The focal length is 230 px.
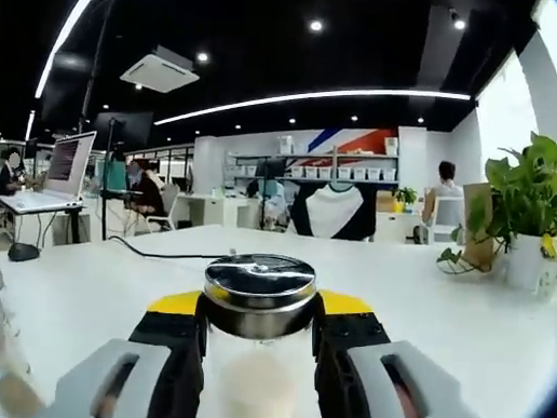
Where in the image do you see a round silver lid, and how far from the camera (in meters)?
(261, 294), 0.081 meters

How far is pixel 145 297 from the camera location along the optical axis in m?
0.323

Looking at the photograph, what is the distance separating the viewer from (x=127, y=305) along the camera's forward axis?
11.12 inches

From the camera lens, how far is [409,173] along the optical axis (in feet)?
13.738

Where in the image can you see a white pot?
(527, 266)

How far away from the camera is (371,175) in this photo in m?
4.407

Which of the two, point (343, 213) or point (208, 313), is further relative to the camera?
point (343, 213)

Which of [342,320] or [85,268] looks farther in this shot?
[85,268]

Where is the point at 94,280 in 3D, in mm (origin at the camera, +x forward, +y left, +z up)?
(323, 354, -151)

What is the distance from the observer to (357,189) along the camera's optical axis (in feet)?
3.413

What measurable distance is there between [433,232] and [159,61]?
144.04 inches

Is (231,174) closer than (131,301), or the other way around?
(131,301)

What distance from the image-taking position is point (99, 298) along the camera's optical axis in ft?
0.890

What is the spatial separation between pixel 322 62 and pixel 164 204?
117.99 inches

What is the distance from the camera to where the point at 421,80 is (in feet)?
9.345

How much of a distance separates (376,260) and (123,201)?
7.591ft

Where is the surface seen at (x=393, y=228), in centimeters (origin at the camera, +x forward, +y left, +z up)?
(234.2, -129.9, -23.8)

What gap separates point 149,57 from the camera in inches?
79.29

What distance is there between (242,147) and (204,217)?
8.801ft
